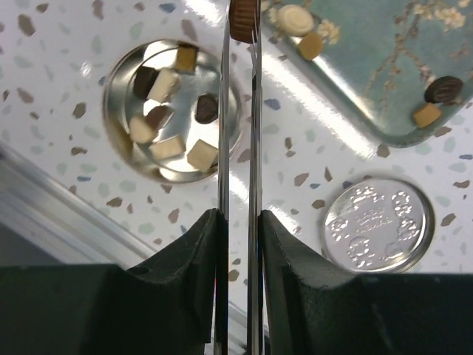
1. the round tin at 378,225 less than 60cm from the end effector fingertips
Yes.
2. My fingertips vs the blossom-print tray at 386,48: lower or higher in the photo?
Lower.
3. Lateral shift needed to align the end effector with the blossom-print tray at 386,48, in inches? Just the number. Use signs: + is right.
6.0
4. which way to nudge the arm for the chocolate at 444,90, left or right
right
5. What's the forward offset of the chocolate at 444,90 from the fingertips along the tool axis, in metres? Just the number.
0.185
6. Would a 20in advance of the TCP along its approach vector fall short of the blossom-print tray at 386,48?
No.
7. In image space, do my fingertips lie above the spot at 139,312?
Yes.
